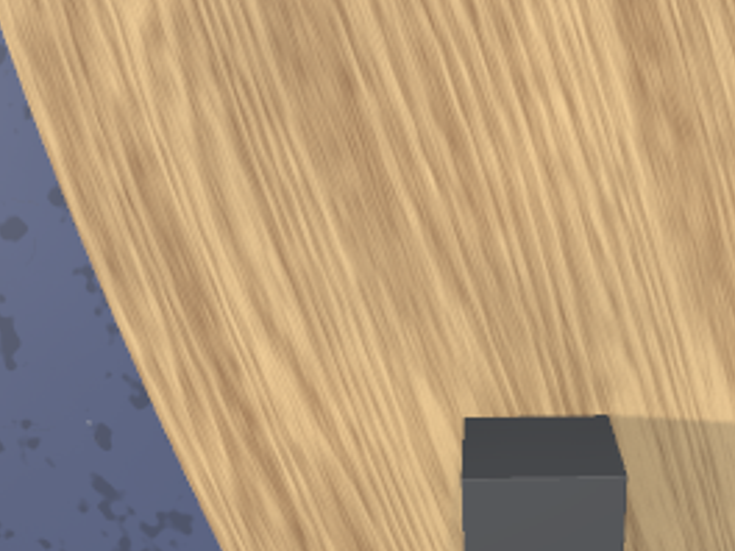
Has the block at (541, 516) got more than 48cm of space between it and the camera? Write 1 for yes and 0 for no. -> 0
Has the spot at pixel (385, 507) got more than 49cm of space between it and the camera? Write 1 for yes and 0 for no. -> 0
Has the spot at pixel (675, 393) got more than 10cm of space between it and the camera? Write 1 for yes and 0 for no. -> 1
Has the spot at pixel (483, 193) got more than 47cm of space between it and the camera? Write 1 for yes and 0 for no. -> 0
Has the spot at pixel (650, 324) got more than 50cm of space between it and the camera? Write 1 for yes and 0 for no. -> 0
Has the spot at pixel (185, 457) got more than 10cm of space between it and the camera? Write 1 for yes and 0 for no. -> 1
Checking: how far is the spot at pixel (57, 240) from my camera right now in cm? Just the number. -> 22.8
